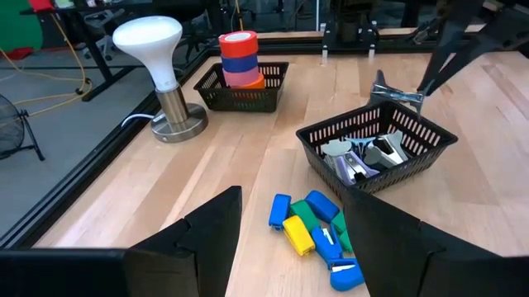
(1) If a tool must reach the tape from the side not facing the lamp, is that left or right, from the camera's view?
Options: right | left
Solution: right
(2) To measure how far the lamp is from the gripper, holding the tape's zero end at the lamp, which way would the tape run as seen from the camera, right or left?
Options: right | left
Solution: right
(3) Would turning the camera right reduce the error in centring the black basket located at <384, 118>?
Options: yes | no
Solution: yes
